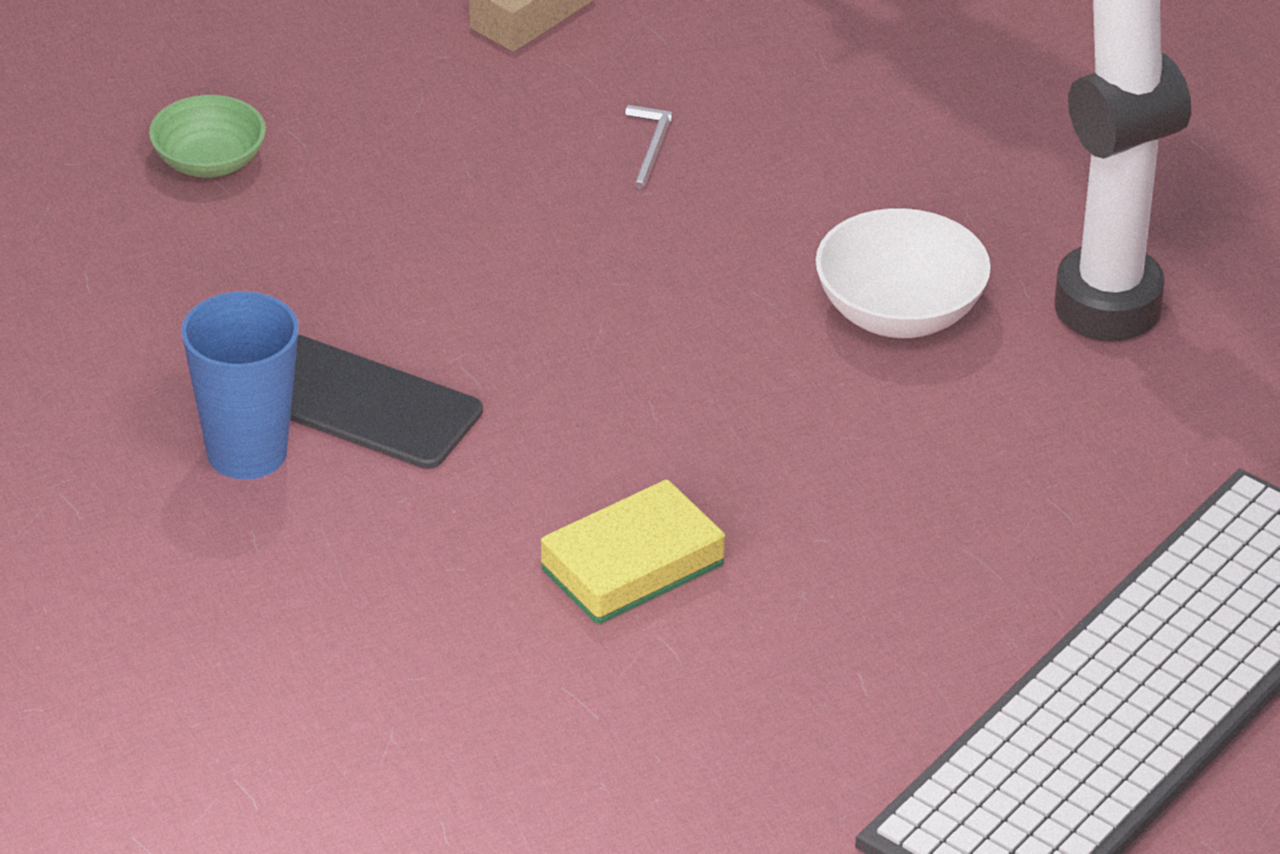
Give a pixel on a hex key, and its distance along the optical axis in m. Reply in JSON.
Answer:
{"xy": [655, 139], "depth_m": 3.283}

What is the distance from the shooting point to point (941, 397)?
308.5 centimetres

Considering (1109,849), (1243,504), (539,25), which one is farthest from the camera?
(539,25)

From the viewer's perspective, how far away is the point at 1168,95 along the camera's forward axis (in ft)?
9.901

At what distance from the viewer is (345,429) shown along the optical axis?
303.9cm

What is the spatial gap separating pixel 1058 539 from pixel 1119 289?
0.224 m

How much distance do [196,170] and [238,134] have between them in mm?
66

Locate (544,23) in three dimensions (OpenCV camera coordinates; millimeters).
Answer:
(-72, -302, 3385)

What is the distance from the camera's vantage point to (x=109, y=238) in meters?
3.200

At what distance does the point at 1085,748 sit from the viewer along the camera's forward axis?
2812 mm

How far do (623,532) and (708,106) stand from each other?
0.497 metres

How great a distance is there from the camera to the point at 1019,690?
2854 millimetres

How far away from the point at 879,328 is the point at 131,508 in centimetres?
52.6

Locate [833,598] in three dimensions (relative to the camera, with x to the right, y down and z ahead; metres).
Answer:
(0.126, 0.111, 2.935)

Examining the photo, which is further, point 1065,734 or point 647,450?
point 647,450

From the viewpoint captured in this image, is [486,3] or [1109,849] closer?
[1109,849]

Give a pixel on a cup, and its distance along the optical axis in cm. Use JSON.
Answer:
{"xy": [242, 379], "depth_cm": 294.0}

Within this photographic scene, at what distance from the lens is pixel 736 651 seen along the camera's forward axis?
9.504ft

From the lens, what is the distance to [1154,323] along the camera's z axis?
10.294 feet
